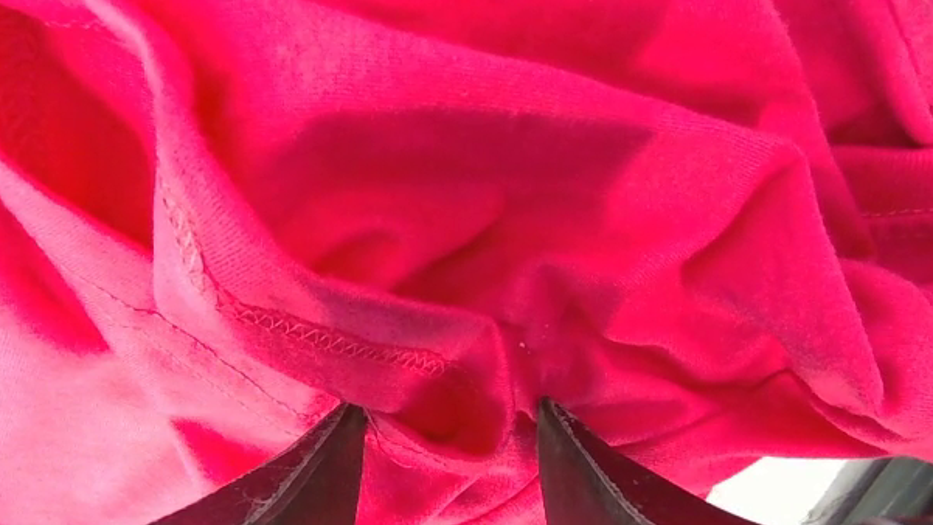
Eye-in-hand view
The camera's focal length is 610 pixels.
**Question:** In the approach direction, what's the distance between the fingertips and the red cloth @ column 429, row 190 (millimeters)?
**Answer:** approximately 17 mm

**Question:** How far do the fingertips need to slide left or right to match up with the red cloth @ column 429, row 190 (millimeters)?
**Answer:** left: 3 mm

